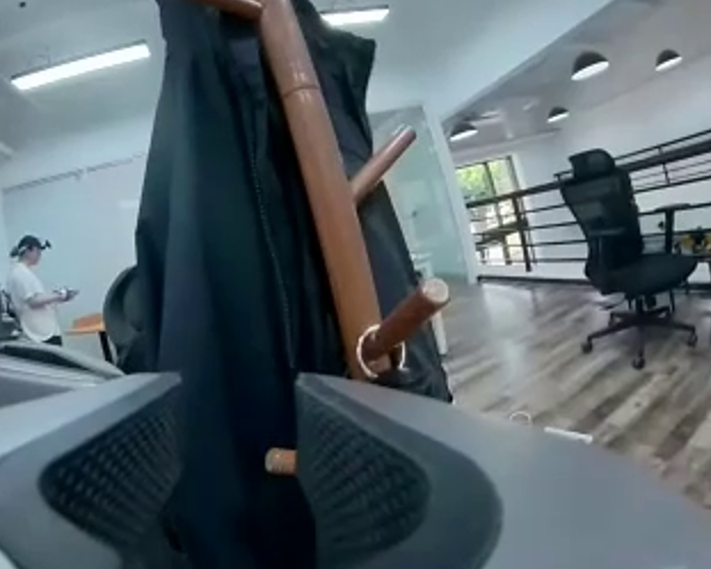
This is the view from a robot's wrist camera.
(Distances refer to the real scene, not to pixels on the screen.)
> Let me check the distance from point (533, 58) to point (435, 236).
~222.1 cm
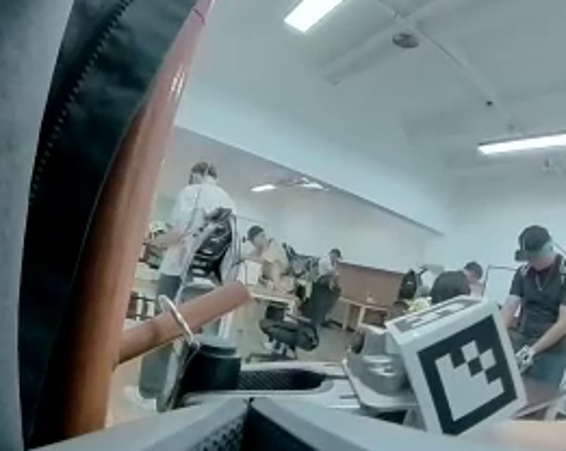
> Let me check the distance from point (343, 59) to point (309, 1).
~156.6 cm
